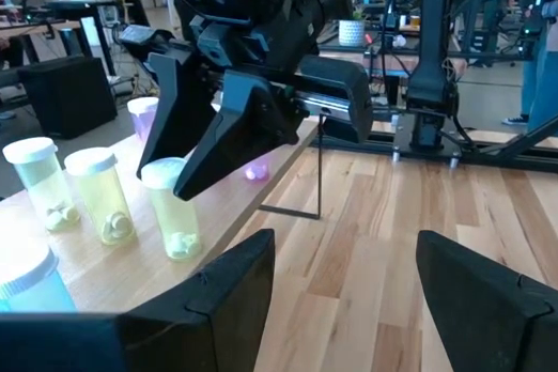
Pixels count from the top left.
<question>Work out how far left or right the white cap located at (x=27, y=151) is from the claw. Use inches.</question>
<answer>Roughly 7.8 inches to the left for the white cap located at (x=27, y=151).</answer>
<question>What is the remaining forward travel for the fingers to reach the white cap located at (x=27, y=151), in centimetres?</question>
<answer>Approx. 11.6 centimetres.</answer>
